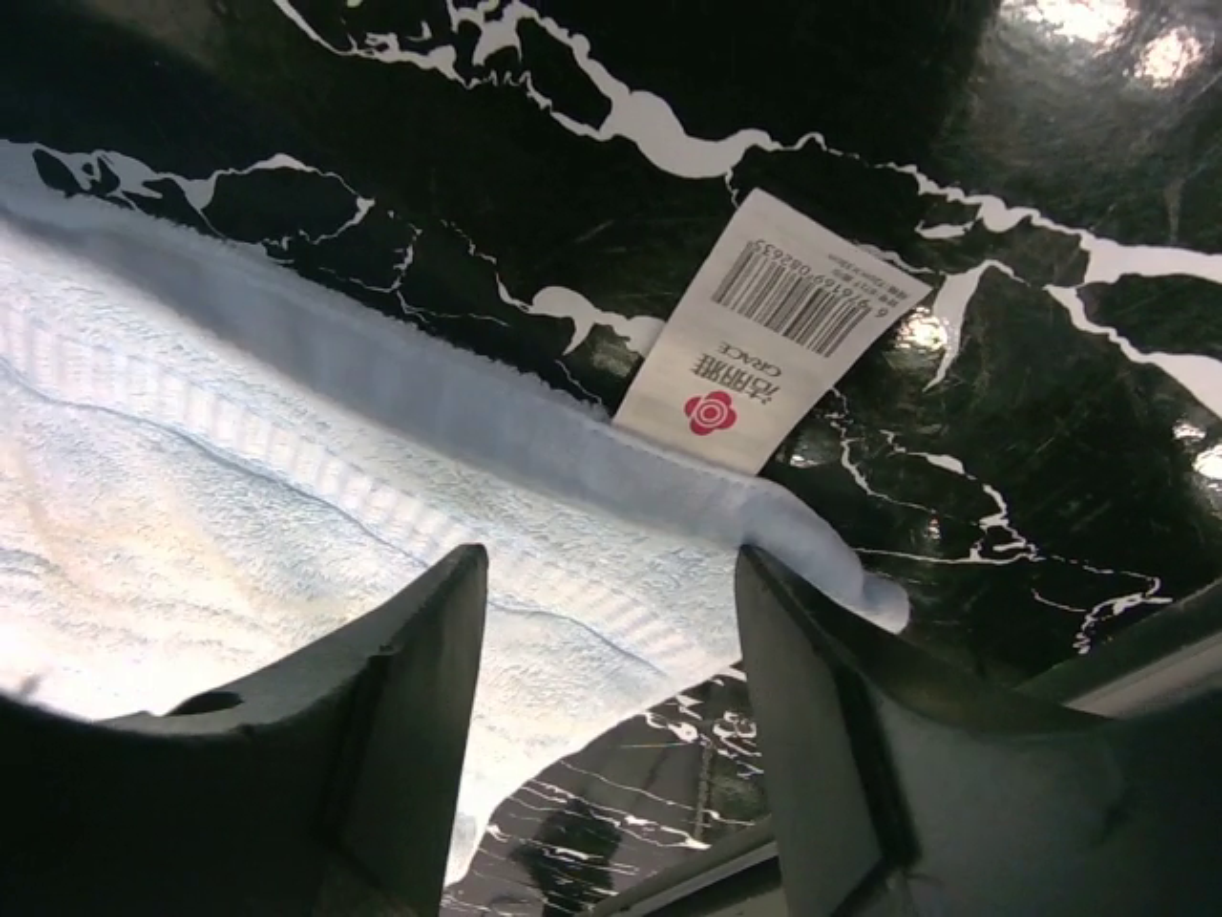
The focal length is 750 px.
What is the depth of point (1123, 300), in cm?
10.6
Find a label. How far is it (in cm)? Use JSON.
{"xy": [787, 304], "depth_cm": 11.7}
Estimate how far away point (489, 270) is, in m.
0.122
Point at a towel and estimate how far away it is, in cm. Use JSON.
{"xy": [239, 453], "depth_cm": 16.5}
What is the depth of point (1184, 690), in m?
0.172
